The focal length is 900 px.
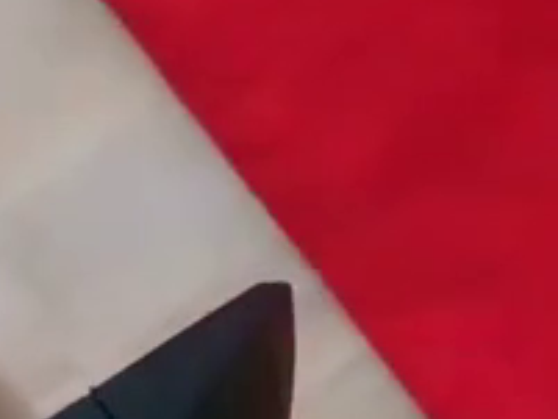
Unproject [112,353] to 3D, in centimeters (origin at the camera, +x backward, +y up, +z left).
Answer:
(-24.6, -3.8, 4.2)

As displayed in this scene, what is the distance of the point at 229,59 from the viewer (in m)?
0.21

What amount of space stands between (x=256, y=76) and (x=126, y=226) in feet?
0.17

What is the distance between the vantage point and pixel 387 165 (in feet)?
0.69

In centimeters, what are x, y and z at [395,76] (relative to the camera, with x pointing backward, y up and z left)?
(-20.3, 3.0, -2.7)

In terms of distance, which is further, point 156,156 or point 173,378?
point 156,156

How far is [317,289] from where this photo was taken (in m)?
0.23

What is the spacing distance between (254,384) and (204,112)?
0.13 meters

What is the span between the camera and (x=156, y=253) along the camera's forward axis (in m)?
0.23

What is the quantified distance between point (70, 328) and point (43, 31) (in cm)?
7.7

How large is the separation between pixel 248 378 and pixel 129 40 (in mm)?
143

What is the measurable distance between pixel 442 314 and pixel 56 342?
0.10 m

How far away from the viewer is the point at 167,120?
220 mm

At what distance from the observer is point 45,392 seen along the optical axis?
9.95 inches

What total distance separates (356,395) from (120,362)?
63mm

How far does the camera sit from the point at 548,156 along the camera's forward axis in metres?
0.20

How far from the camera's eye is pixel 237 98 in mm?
211

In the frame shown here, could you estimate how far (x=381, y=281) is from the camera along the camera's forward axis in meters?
0.22

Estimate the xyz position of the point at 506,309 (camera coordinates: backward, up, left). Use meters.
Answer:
(-0.219, -0.025, -0.057)
